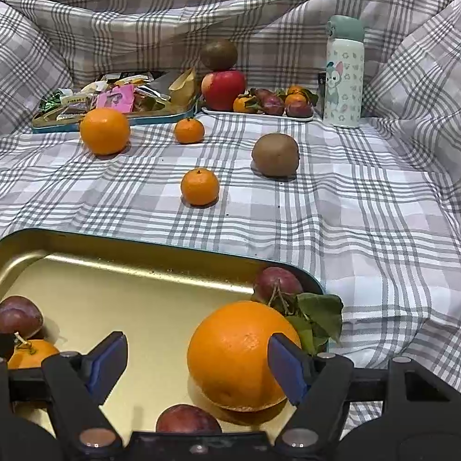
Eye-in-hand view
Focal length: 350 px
Which of the kiwi or the large orange at [239, 353] would a ball rolled straight from the camera at constant speed hit first, if aimed at each in turn?
[A] the large orange [B] the kiwi
[A] the large orange
Judging sizes from this photo as if everything were the same distance away, would you overestimate or underestimate the size of the large orange at [239, 353] relative to the kiwi?
[A] overestimate [B] underestimate
[A] overestimate
Starting at the middle of the photo, does the path to the small mandarin at [33, 353] head towards or away from the right border?
[A] away from [B] towards
[A] away from
Which edge of the image, left or right, should be trimmed inward to remove the small mandarin at [33, 353] while keeping the kiwi?
[A] left [B] right
[A] left
